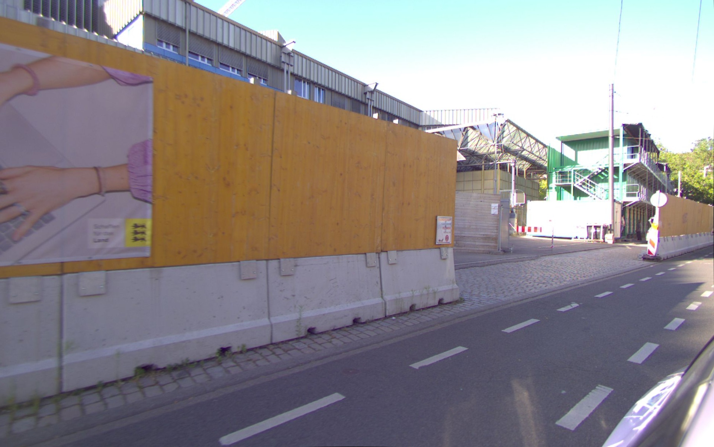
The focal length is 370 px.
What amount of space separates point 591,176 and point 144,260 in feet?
118

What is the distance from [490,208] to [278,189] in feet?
42.9

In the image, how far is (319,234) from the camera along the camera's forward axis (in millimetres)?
5124

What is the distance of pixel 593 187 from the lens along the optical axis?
31.8 metres

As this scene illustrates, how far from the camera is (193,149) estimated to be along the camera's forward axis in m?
3.96

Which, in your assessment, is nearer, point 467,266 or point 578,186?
point 467,266

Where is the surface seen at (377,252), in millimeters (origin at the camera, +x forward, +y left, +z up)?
(5869, -402, -505)

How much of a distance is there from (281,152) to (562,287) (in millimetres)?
7640

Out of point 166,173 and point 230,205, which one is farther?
point 230,205

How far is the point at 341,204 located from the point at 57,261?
3276 mm

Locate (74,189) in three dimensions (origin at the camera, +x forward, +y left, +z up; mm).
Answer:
(3317, 2497, 260)

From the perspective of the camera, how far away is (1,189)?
303 centimetres

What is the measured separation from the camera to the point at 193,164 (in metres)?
3.95

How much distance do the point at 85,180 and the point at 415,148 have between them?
4665 mm

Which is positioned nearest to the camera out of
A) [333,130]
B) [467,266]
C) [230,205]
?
[230,205]

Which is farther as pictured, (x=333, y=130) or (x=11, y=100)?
(x=333, y=130)

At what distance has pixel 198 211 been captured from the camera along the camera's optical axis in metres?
4.04

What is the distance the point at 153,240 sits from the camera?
3768 millimetres

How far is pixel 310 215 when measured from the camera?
5.00 meters

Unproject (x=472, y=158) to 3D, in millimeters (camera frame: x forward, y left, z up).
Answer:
(40281, -13065, 6355)

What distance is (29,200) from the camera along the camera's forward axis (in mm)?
3133

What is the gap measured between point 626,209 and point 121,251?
3626 cm

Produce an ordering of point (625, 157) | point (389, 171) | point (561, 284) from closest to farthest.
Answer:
point (389, 171)
point (561, 284)
point (625, 157)
